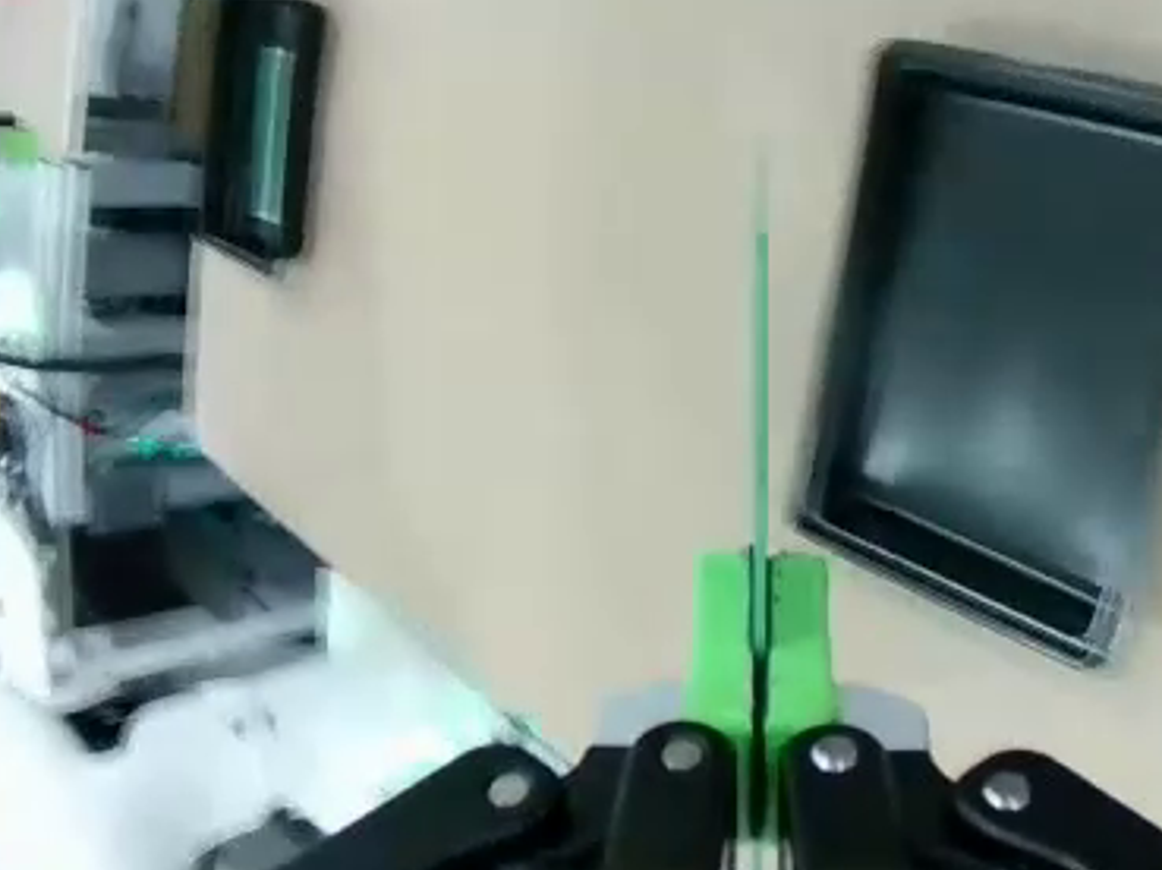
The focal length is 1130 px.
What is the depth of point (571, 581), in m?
0.56
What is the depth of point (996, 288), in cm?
40.0
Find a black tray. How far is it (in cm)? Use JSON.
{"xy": [1040, 228], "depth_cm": 38.8}
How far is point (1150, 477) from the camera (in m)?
0.34
